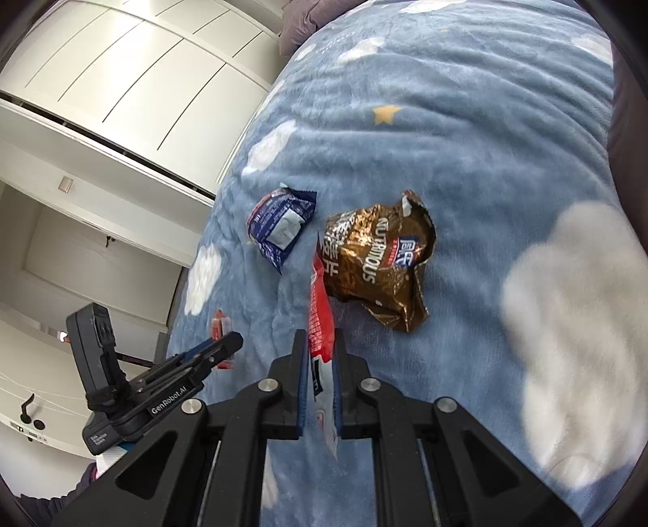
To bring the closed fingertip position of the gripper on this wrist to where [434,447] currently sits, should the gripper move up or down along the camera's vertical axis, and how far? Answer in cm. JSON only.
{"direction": "down", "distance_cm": 1.7}

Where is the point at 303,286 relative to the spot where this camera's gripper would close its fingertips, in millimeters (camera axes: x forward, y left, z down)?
(81, 12, -24)

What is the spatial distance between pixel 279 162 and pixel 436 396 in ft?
1.094

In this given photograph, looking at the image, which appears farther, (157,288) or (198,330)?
(157,288)

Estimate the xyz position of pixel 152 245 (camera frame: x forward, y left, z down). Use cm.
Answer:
(124.5, 97.5, -15.9)

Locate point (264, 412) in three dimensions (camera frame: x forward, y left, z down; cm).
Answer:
(6.8, 1.6, 4.4)

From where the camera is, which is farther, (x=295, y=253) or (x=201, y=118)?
(x=201, y=118)

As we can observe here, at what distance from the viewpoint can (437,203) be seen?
0.458 feet

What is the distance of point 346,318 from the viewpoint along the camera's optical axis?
16.6 cm

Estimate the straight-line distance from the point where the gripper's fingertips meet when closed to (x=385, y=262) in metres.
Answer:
0.055

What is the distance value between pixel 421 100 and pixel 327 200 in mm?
131

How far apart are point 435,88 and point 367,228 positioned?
0.159m

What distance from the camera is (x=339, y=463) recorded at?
134 mm

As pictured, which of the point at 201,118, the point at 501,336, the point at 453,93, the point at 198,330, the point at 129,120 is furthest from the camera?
the point at 201,118

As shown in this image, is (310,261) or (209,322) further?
(209,322)

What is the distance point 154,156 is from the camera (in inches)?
29.26

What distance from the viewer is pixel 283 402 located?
7.4 cm

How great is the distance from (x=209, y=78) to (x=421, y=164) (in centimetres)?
123.8

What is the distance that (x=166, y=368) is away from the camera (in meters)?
0.204

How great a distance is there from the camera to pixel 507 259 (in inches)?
3.97

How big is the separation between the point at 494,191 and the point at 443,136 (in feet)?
0.212

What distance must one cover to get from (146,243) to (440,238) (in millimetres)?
1539

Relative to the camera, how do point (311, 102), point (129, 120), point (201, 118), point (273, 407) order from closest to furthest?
point (273, 407)
point (311, 102)
point (129, 120)
point (201, 118)

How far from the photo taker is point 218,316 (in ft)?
0.736

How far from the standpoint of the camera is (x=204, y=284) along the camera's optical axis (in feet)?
1.370

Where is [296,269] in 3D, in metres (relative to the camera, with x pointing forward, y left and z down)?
(0.223, 0.018, -0.002)

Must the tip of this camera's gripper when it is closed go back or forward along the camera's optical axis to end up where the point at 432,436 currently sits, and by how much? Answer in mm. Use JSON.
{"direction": "back", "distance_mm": 70}
